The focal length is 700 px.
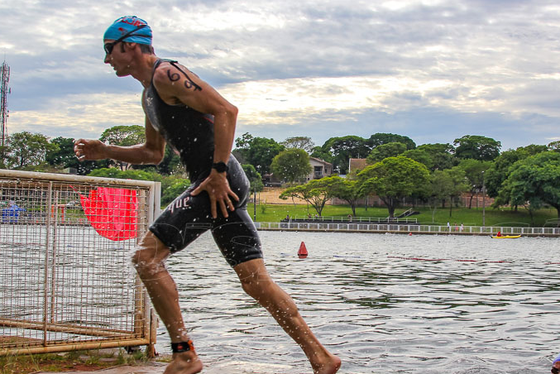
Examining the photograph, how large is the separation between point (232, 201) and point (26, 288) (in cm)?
250

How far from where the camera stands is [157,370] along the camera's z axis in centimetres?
495

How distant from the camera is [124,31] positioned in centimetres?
382

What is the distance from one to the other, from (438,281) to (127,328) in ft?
42.6

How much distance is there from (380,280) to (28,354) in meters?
13.0

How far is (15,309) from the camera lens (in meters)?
5.78

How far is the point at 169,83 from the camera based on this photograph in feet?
11.9

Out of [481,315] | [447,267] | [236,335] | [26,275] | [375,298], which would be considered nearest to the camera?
[26,275]

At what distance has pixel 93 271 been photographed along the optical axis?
5856 millimetres

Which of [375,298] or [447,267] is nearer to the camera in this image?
[375,298]

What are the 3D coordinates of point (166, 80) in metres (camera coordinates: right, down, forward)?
(-0.58, -0.54, 3.64)

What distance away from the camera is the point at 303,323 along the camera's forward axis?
397 cm

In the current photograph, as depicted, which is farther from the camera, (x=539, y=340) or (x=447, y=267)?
(x=447, y=267)

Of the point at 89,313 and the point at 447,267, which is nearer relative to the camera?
the point at 89,313

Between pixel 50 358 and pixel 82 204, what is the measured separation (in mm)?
1218

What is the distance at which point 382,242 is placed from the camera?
50367 mm

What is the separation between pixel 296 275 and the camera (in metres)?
18.9

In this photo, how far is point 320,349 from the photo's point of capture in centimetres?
404

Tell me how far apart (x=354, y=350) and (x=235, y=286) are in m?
8.03

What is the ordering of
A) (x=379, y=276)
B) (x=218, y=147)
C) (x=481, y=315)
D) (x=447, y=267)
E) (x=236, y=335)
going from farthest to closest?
(x=447, y=267) → (x=379, y=276) → (x=481, y=315) → (x=236, y=335) → (x=218, y=147)

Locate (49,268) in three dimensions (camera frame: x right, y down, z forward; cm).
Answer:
(-183, 65, 565)

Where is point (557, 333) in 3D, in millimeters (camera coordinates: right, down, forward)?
(3553, 1882, 8676)

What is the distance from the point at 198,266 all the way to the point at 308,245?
73.7 feet
